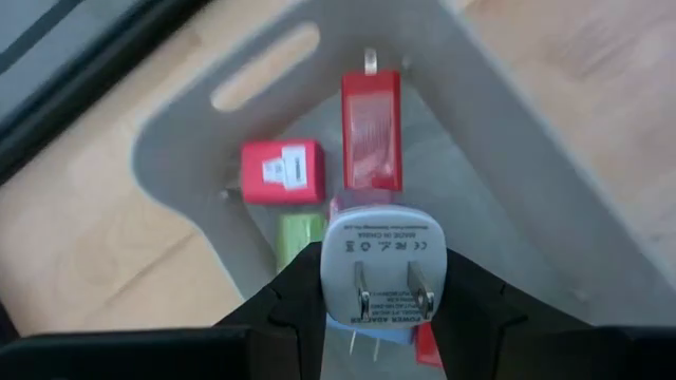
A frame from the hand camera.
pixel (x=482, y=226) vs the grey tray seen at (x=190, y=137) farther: pixel (x=482, y=226)
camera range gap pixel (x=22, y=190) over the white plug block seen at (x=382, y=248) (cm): 15.0
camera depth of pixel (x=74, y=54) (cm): 21.7
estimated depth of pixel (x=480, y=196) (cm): 18.8
